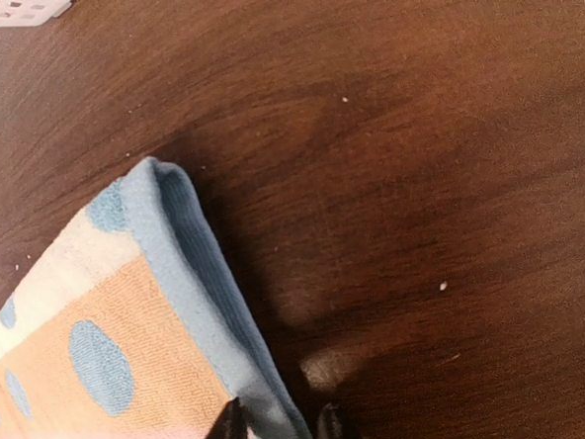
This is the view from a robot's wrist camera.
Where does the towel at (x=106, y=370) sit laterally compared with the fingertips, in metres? Left: 0.072 metres
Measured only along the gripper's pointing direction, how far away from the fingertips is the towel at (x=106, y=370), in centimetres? 2.3 centimetres
